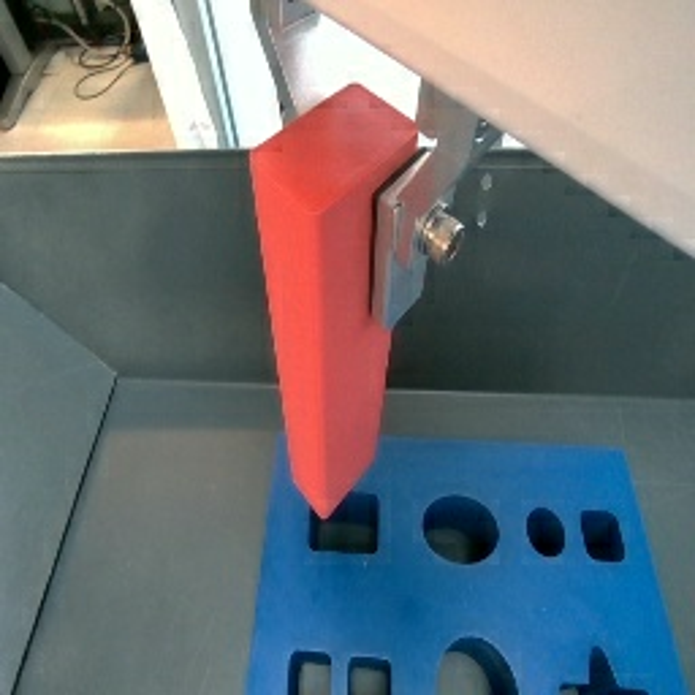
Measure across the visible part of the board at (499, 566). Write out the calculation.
Actual span ≈ 22.7 cm
Endpoints: (261, 566), (652, 566)
Span in the image = 652 − 261 = 391 px
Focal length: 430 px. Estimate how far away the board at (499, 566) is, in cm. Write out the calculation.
Distance = focal length × actual span / span in the image = 430 × 22.7 / 391 = 25.0 cm
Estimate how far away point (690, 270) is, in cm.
28.6
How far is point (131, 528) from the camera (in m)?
0.316
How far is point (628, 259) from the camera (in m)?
0.287
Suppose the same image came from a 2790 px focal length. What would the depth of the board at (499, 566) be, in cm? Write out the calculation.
Distance = focal length × actual span / span in the image = 2790 × 22.7 / 391 = 162.0 cm
